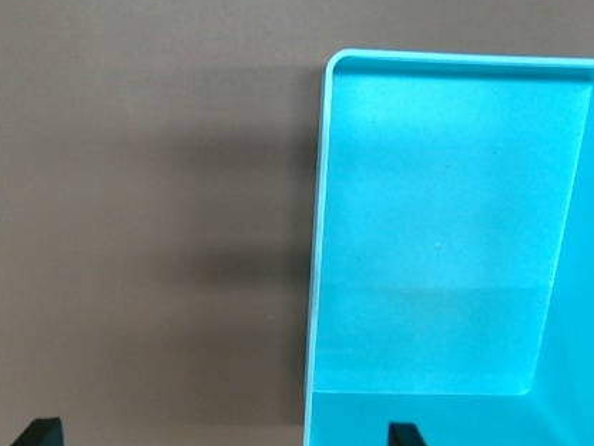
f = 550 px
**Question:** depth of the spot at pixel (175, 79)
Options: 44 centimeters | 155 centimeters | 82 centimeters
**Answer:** 44 centimeters

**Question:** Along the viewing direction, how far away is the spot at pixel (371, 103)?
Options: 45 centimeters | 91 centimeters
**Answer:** 45 centimeters

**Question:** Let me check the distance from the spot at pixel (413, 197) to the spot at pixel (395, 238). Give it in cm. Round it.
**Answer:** 4 centimeters

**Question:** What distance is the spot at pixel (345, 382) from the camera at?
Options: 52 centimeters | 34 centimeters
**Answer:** 52 centimeters

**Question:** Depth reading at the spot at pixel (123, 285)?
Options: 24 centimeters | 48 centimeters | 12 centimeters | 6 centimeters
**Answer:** 48 centimeters

